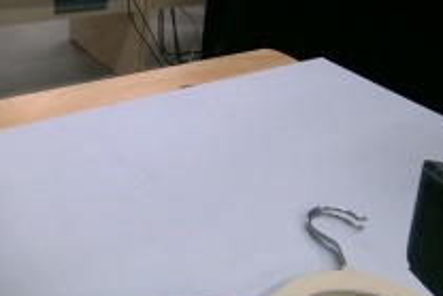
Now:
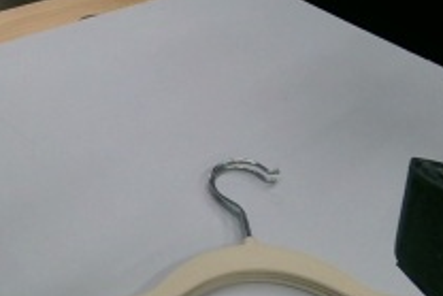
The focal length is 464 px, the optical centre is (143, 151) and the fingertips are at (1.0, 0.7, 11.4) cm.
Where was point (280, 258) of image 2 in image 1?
[374, 284]
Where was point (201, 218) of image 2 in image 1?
[300, 250]
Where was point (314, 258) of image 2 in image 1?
[403, 288]
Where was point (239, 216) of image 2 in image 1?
[334, 251]
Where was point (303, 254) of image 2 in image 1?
[394, 284]
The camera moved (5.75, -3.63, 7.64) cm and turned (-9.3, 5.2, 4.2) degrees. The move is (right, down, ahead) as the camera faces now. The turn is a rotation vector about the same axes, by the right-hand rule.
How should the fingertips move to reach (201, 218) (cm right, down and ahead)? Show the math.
In image 1: (300, 250)
Lens distortion: small
With the camera's turn undone = (300, 250) rotated by (9.3, -5.2, -4.2) degrees = (256, 162)
Parallax in y = 162 - 218 = -56 px
Pixels from centre = 162 - 151 = 11 px
Depth = (focal length · move down - pixels from centre · move ahead) / parallax = (464 · (-3.63) - 11 · 7.64) / (-56) = (-1684.32 - 84.04) / (-56) = -1768.36 / (-56) = 31.6 cm
Right of the camera = (x - centre x) · depth / focal length = (201 - 143) · 31.6 / 464 = 4.0 cm
Down from the camera = (y - centre y) · depth / focal length = (218 - 151) · 31.6 / 464 = 4.6 cm
From the fingertips = (right, down, depth) - fingertips = (4.0, 4.6, 31.6) - (1.0, 0.7, 11.4) = (3.0, 3.9, 20.2) cm
Would the fingertips close on that exact spot? no
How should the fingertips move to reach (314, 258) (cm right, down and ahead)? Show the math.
In image 1: (403, 288)
Lens distortion: small
With the camera's turn undone = (403, 288) rotated by (9.3, -5.2, -4.2) degrees = (349, 189)
Parallax in y = 189 - 258 = -69 px
Pixels from centre = 189 - 151 = 38 px
Depth = (focal length · move down - pixels from centre · move ahead) / parallax = (464 · (-3.63) - 38 · 7.64) / (-69) = (-1684.32 - 290.32) / (-69) = -1974.64 / (-69) = 28.6 cm
Right of the camera = (x - centre x) · depth / focal length = (314 - 143) · 28.6 / 464 = 10.5 cm
Down from the camera = (y - centre y) · depth / focal length = (258 - 151) · 28.6 / 464 = 6.6 cm
From the fingertips = (right, down, depth) - fingertips = (10.5, 6.6, 28.6) - (1.0, 0.7, 11.4) = (9.5, 5.9, 17.2) cm
Would the fingertips close on that exact spot? no
